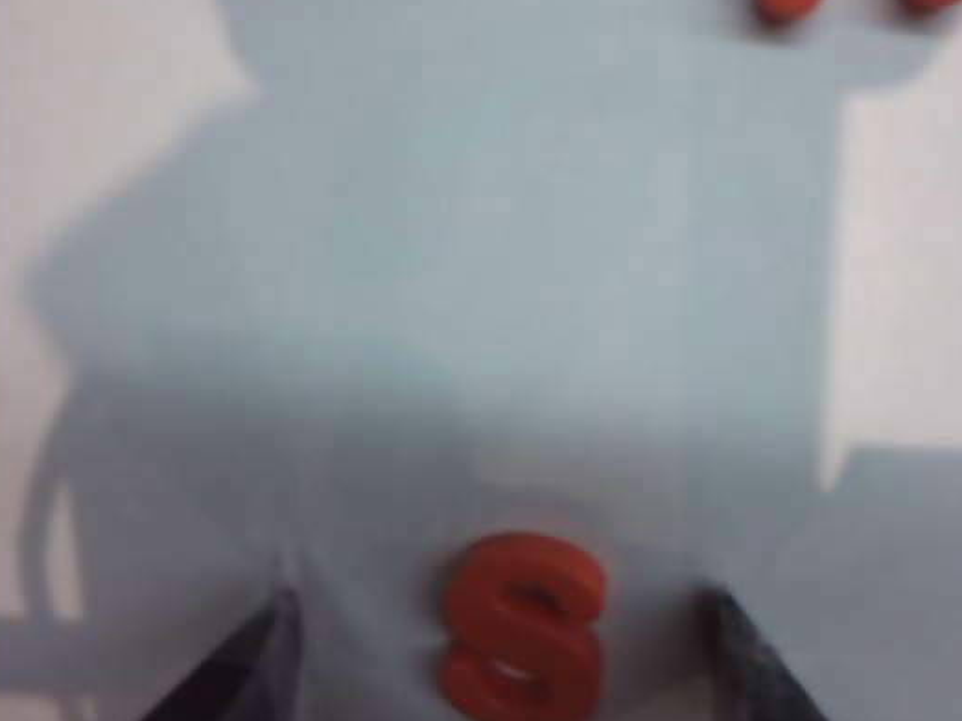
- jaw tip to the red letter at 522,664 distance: 0.9 cm
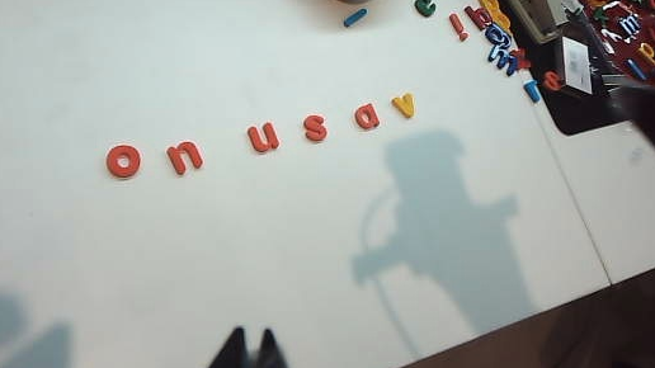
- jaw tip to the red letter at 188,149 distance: 38.1 cm
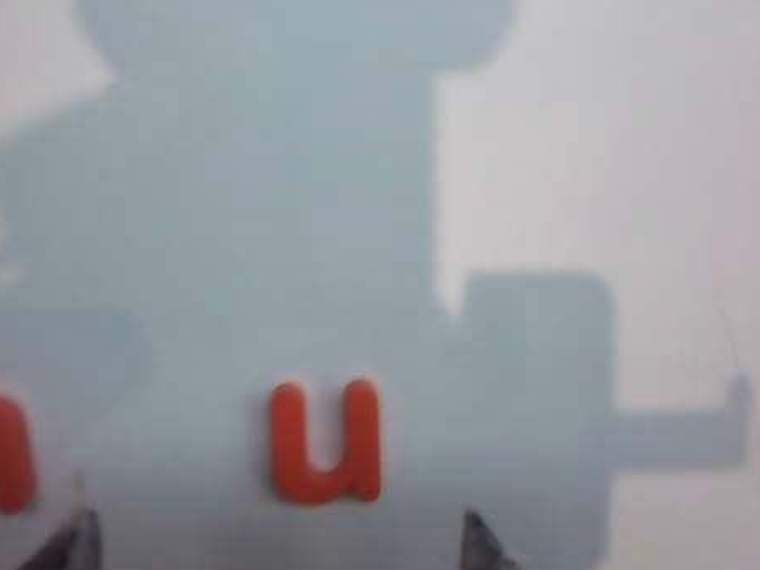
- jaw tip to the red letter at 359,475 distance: 6.1 cm
